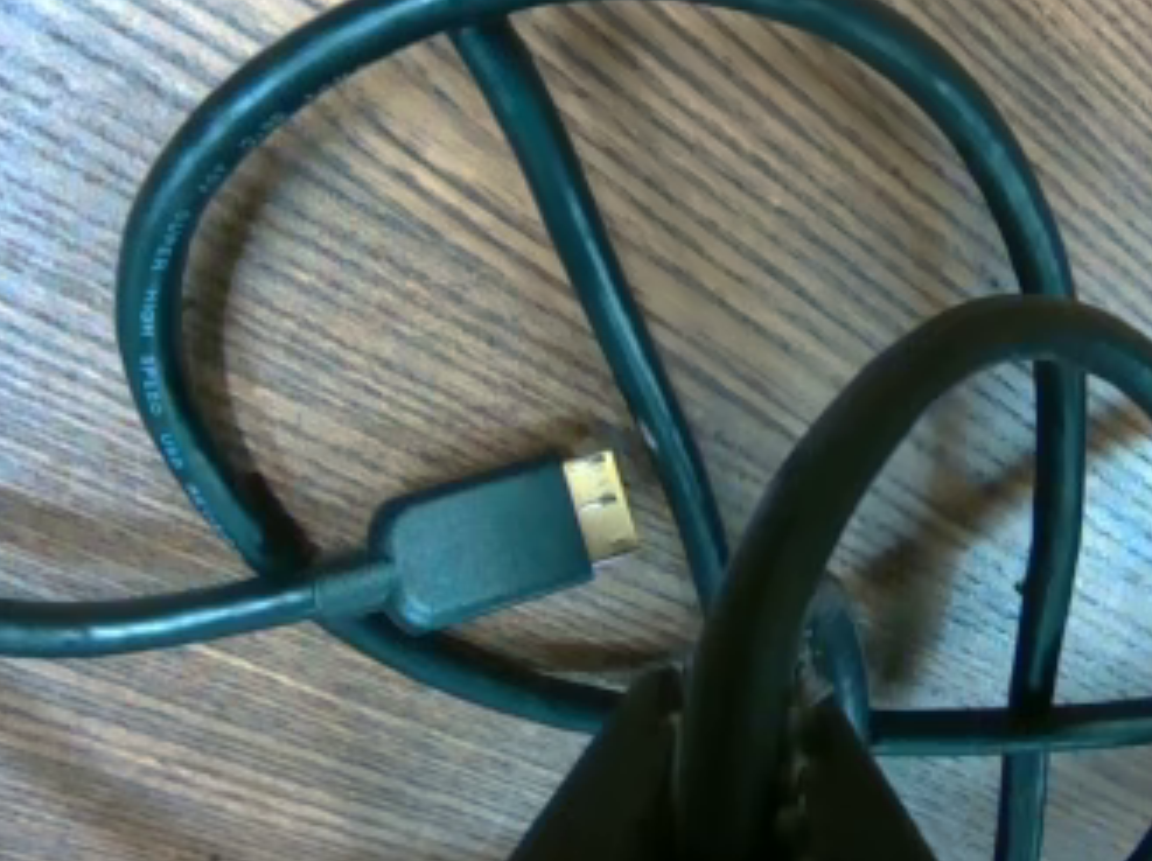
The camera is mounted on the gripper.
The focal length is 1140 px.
### How wide should I open the fingers to get around the plug located at x=488, y=540?
Approximately 1.4cm.

### What's the distance to the plug located at x=488, y=540 from the camera position?
Approximately 12.3cm.

### how long is the plug located at x=488, y=540 actually, not in the image
Approximately 2.6cm.

